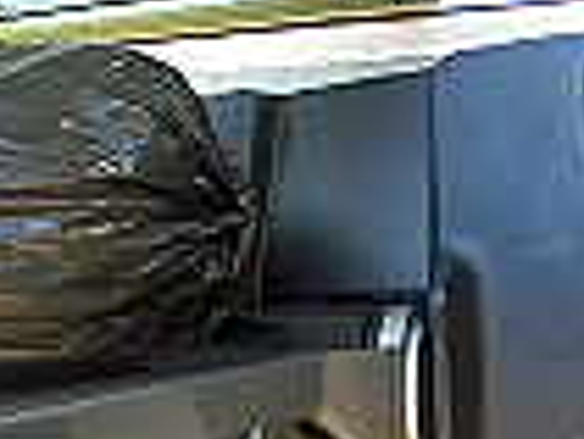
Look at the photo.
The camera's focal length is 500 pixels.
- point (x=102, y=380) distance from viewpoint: 191 mm
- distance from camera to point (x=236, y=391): 194 mm
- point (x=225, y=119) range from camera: 630 mm
